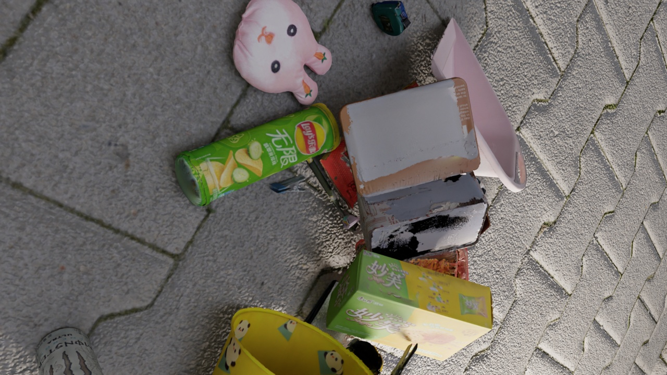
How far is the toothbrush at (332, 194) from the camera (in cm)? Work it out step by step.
Edges: (314, 158), (355, 230)
Actual size across the view ≈ 13.1 cm
Size in pixels = √((355 - 314)² + (230 - 158)²) = 83 px
Focal length ≈ 480 px
Distance = focal length × actual size / size in pixels = 480 × 13.1 / 83 = 75.8 cm
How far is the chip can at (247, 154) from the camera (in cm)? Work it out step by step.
Edges: (178, 184), (338, 126)
Actual size across the view ≈ 22.4 cm
Size in pixels = √((338 - 178)² + (184 - 126)²) = 170 px
Distance = focal length × actual size / size in pixels = 480 × 22.4 / 170 = 63.2 cm
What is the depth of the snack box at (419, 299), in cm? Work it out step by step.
Edges: (335, 287), (489, 330)
Actual size across the view ≈ 24.4 cm
Size in pixels = √((489 - 335)² + (330 - 287)²) = 160 px
Distance = focal length × actual size / size in pixels = 480 × 24.4 / 160 = 73.2 cm
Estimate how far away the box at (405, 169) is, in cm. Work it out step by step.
Edges: (402, 91), (433, 254)
Actual size across the view ≈ 23.7 cm
Size in pixels = √((433 - 402)² + (254 - 91)²) = 166 px
Distance = focal length × actual size / size in pixels = 480 × 23.7 / 166 = 68.5 cm
